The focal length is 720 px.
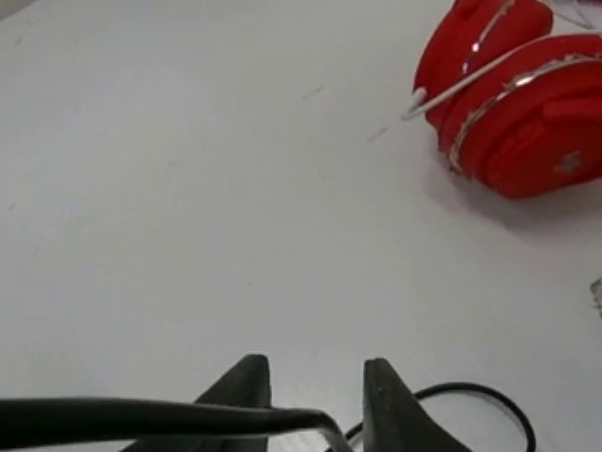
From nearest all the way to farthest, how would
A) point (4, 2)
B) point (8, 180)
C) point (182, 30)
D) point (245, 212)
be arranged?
point (245, 212) < point (8, 180) < point (182, 30) < point (4, 2)

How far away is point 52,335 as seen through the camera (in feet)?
1.319

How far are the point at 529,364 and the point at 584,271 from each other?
58mm

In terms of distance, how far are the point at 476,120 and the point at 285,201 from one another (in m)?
0.128

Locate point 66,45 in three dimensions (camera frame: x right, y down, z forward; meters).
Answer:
(-0.186, -0.143, 0.595)

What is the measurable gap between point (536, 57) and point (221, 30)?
288mm

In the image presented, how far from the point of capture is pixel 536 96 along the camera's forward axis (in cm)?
32.5

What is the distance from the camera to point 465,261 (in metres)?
0.362

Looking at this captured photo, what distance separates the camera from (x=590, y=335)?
0.318m

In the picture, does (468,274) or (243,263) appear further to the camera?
(243,263)

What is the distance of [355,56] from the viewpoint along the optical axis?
49.3cm

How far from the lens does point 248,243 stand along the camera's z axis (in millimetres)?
408

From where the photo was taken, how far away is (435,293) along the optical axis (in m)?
0.354

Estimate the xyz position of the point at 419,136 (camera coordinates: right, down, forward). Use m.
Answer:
(0.070, -0.052, 0.428)

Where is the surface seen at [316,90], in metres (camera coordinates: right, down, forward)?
(0.011, -0.088, 0.480)

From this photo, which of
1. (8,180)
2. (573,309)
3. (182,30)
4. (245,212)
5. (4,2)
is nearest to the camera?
(573,309)

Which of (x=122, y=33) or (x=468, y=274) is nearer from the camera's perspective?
(x=468, y=274)

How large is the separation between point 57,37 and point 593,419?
506 millimetres

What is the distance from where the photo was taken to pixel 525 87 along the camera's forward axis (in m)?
0.326

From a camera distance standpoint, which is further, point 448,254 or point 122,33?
point 122,33

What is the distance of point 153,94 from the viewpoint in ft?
1.715

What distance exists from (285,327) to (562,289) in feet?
0.450

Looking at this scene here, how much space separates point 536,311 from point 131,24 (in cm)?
40.8
